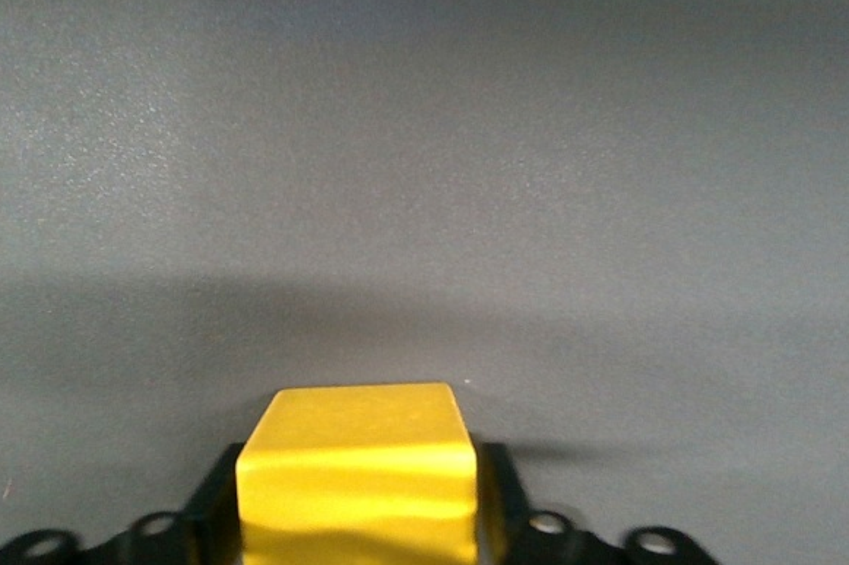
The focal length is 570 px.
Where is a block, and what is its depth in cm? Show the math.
Position in the image: (357, 475)
Opposite edges: (240, 510), (475, 502)
Apparent size = √((475 − 240)² + (510 − 502)²) = 235 px
Actual size ≈ 4.7 cm
Distance from the camera = focal length × actual size ÷ apparent size = 570 × 4.7 ÷ 235 = 11.4 cm
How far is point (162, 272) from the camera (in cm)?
15.7
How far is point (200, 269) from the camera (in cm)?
15.7
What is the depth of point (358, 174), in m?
0.156
